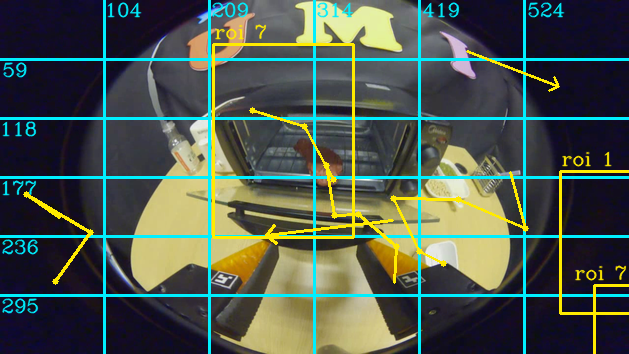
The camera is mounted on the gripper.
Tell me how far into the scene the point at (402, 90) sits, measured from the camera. ~0.411 m.
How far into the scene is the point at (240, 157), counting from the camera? ~0.254 m.
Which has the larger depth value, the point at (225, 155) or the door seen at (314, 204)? The door seen at (314, 204).
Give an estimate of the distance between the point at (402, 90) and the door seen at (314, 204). ~0.525 m.
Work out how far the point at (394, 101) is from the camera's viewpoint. ~0.193 m.
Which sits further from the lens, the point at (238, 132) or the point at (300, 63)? The point at (300, 63).
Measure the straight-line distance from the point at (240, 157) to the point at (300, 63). ~0.421 m.
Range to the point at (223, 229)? ~0.257 m.
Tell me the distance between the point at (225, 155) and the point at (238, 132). ~0.055 m.
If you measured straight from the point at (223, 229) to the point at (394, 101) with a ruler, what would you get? ~0.399 m.
